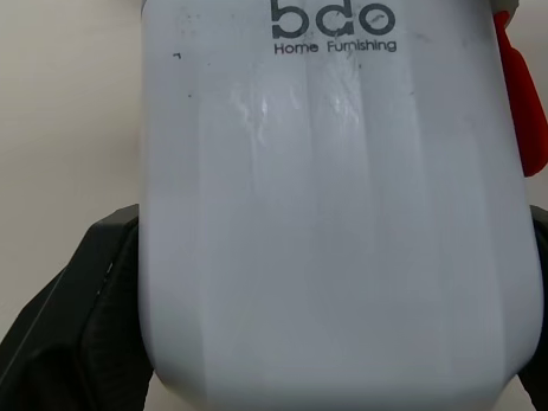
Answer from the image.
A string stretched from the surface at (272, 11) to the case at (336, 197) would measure 0.03 metres.
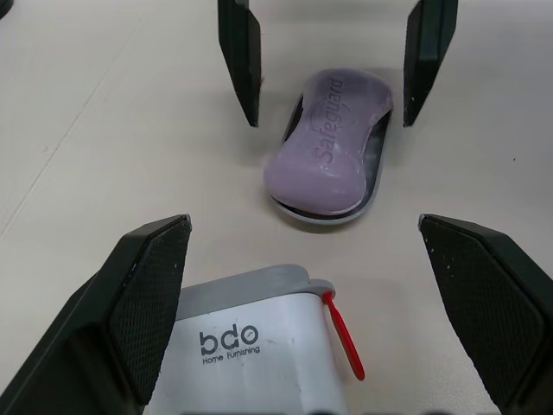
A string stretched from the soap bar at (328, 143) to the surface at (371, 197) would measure 0.03 metres.
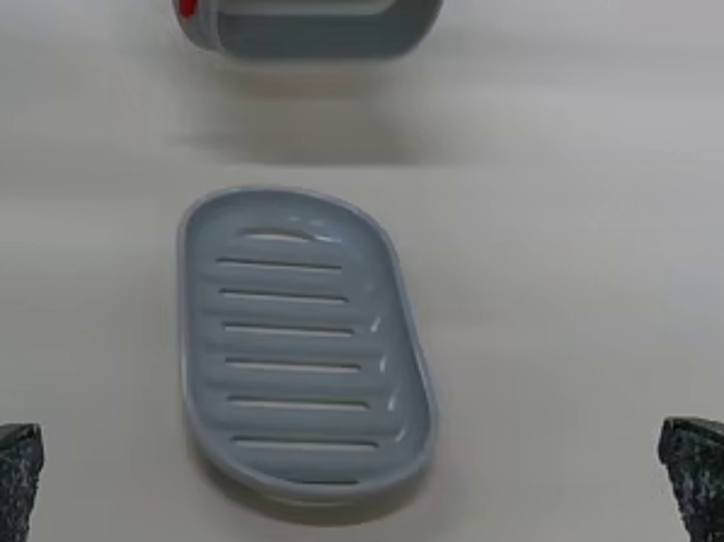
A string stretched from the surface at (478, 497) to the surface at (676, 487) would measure 0.12 metres.
